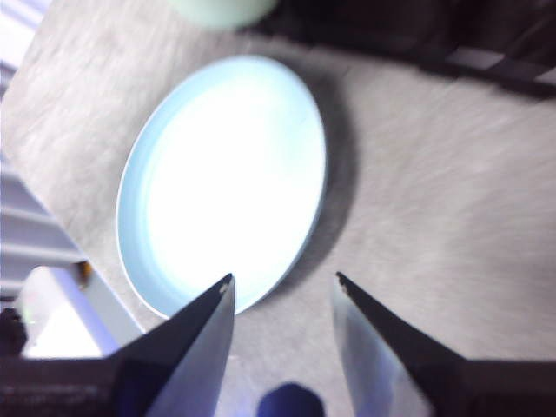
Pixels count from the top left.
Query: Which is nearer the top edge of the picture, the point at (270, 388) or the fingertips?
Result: The fingertips.
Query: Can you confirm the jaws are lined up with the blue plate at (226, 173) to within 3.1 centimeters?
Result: Nope.
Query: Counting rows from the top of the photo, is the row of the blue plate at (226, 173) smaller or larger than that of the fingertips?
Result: Smaller.
